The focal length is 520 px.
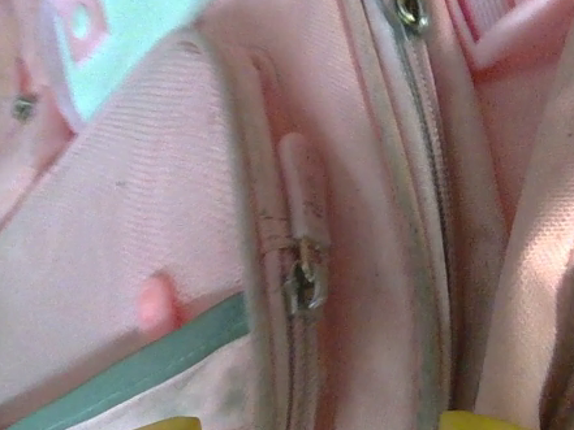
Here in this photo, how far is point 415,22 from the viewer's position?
0.114 meters

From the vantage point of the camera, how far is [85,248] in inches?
6.89

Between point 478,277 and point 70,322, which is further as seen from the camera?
point 70,322

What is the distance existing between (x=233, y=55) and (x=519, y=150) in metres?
0.072

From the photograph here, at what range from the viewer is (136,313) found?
5.81 inches

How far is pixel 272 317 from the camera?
10.5 centimetres

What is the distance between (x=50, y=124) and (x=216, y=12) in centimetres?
11.0

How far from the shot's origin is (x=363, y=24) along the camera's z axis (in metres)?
0.119

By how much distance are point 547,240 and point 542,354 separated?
0.068 ft

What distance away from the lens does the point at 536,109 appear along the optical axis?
10.6cm

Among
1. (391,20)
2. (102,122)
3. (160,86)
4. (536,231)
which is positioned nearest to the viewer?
(536,231)

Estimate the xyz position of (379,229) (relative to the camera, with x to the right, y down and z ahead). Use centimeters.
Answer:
(2.0, 0.3, 11.0)

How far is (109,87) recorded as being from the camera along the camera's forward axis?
19.5 centimetres

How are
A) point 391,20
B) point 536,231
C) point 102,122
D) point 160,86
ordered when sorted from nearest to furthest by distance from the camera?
point 536,231
point 391,20
point 160,86
point 102,122

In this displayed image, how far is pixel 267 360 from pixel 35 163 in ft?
0.573

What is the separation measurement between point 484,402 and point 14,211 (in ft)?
0.722

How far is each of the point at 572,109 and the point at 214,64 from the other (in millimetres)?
82

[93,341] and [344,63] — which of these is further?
[93,341]

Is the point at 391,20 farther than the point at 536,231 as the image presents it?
Yes

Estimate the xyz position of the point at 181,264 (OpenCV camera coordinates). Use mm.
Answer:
(-27, 13, 133)

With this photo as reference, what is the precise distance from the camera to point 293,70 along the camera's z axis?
0.432 ft

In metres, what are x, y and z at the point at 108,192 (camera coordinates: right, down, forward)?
(-0.056, -0.007, 0.166)

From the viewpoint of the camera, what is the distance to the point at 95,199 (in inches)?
6.78
